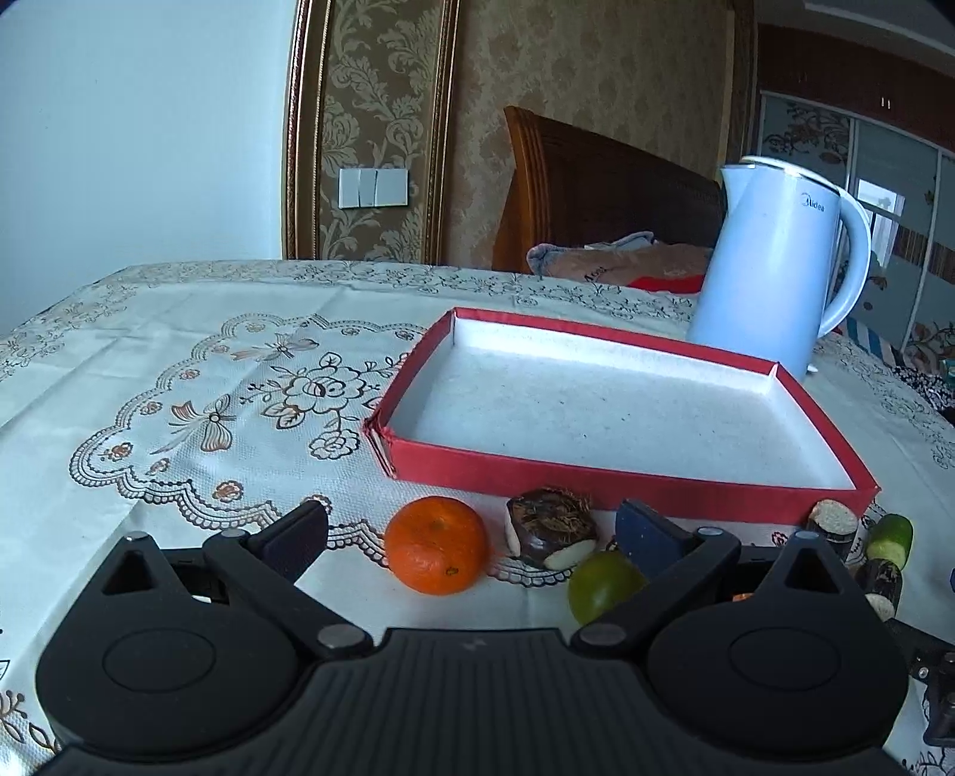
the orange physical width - 4.2 cm.
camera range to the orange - 17.0 cm.
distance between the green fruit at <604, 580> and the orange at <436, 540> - 6.8 cm.
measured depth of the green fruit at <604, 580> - 15.8 cm.
